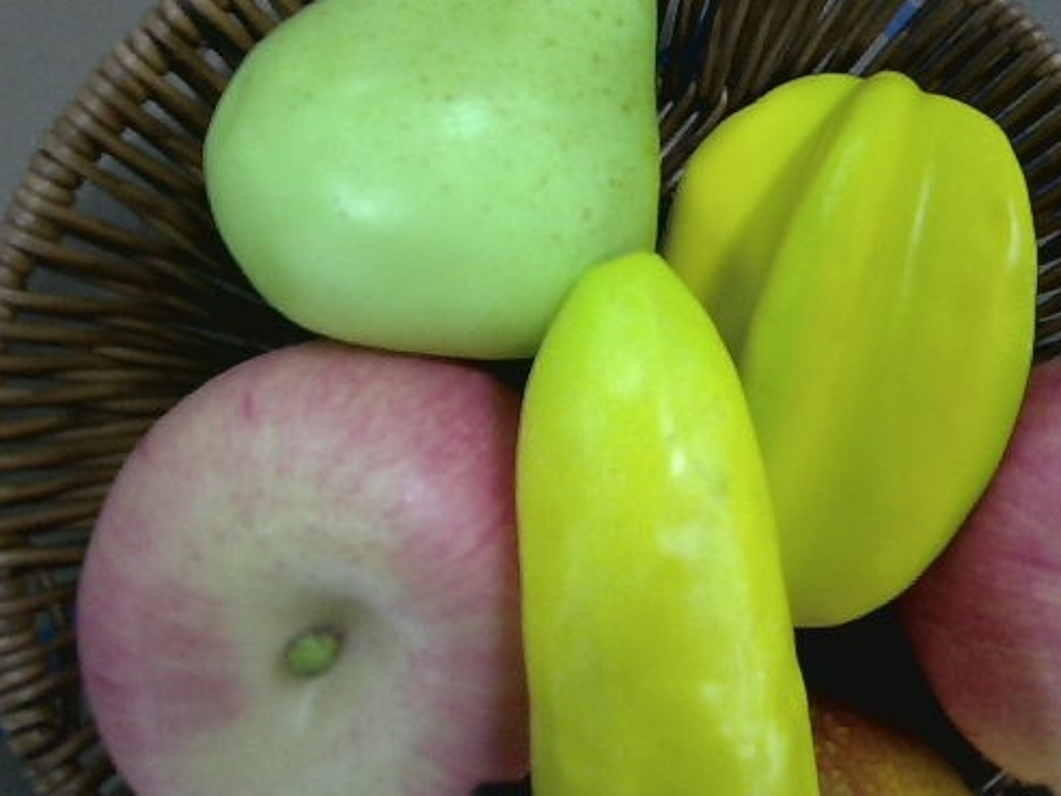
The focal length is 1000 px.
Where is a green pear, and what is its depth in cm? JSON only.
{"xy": [434, 147], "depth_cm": 14.6}
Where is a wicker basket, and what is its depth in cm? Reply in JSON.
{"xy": [117, 300], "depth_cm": 19.0}
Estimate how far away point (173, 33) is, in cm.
17.9
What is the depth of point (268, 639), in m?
0.14
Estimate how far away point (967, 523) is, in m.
0.17
